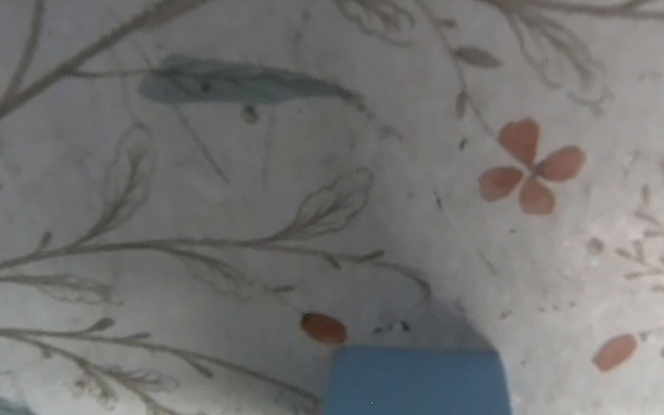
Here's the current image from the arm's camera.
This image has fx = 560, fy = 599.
Q1. At what distance from the camera does pixel (65, 211) appear?
A1. Depth: 3.7 inches.

Q2. From the camera's point of view, is pixel (170, 139) more than 1.9 inches away?
A2. yes

Q3. Given 2 inches, is pixel (586, 382) nearer the camera than that?
A3. no

Q4. Is pixel (224, 372) nearer to the camera than pixel (98, 84), or the other way round?
A4. That would be pixel (98, 84).

Q5. What's the z-distance of pixel (362, 236) from the camera?
A5. About 3.5 inches from the camera.

